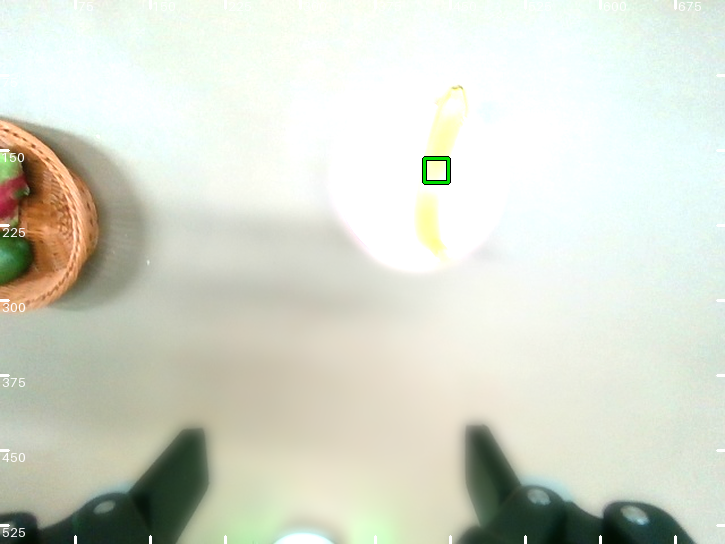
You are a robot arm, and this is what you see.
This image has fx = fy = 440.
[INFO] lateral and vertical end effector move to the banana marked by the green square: right 9.8 centimetres, then up 13.9 centimetres
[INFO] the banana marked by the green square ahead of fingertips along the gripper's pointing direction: 36.5 centimetres
